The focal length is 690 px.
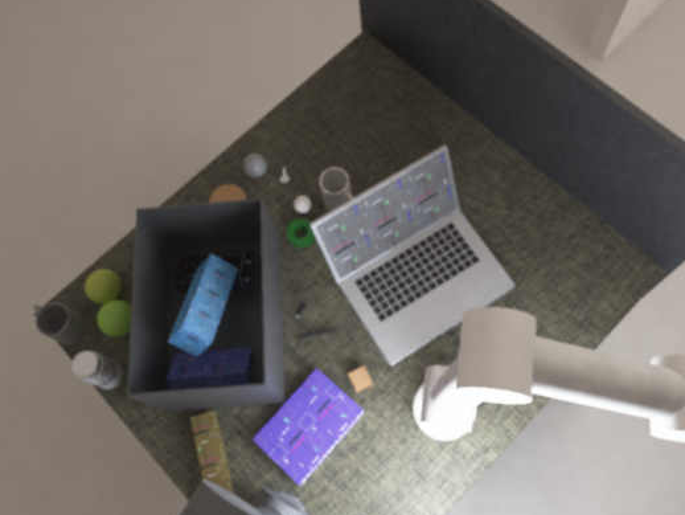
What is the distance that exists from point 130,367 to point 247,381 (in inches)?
9.59

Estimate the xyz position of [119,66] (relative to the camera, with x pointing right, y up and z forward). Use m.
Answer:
(-0.823, 0.704, 2.557)

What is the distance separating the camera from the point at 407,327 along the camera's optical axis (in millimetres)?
1505

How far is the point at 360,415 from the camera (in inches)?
57.33

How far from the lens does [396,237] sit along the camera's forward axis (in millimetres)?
1545

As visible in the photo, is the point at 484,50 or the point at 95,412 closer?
the point at 484,50

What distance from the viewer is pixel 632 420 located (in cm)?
199.5

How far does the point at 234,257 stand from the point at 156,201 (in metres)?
0.91

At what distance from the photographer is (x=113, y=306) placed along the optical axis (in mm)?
1513

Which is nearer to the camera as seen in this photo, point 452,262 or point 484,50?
point 484,50

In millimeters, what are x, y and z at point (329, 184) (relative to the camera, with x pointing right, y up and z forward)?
(-29, 170, 1611)

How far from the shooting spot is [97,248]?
2315 millimetres

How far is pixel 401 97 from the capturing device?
1.72 m

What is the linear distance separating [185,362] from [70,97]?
1.48 meters

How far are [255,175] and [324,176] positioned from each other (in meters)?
0.18

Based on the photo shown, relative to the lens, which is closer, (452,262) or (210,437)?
(210,437)

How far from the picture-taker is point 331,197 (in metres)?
1.55

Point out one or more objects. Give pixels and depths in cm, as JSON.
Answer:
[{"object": "mug", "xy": [335, 184], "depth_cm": 162.2}, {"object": "ball", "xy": [254, 164], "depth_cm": 162.3}, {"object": "book", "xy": [308, 426], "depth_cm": 143.7}]
